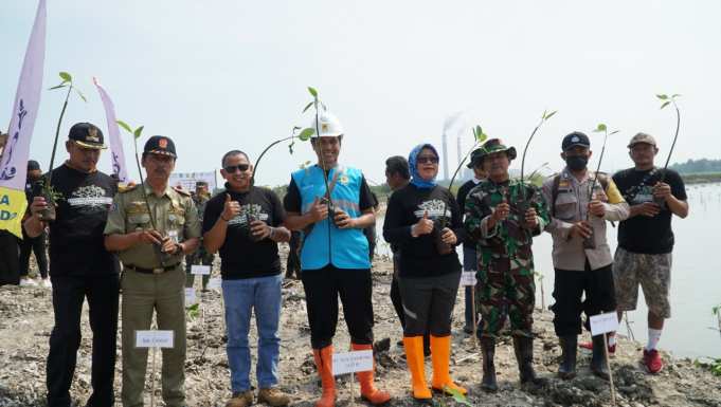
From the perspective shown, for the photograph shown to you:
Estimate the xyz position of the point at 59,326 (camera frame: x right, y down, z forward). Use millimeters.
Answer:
(-2246, 917, 3514)

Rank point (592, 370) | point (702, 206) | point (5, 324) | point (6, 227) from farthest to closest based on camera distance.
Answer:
point (702, 206) > point (5, 324) > point (592, 370) > point (6, 227)

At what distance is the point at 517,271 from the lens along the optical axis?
396 centimetres

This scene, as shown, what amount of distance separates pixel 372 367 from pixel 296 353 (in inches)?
89.2

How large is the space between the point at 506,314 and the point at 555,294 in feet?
2.24

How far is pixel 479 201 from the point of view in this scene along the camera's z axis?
13.5 feet

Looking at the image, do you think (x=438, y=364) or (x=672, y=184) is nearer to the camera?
(x=438, y=364)

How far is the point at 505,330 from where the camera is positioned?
159 inches

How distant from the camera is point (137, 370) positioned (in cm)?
348

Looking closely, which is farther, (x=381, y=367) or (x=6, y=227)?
(x=381, y=367)

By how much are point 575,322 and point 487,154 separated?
5.74ft

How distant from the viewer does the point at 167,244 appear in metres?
3.38

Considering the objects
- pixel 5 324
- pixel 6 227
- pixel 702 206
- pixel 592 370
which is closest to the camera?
pixel 6 227

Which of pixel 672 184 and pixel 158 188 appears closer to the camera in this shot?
pixel 158 188

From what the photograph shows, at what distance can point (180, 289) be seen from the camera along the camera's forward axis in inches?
143

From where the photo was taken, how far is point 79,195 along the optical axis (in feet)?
11.7

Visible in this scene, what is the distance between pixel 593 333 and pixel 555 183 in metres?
1.38

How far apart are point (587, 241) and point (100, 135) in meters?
4.18

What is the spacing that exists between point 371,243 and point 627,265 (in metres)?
3.60

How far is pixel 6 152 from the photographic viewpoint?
3547 millimetres

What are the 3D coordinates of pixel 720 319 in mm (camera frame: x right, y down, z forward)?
(4629, 1498, 6051)

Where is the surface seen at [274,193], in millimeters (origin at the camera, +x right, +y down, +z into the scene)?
(-740, -82, 4059)

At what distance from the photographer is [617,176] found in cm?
501
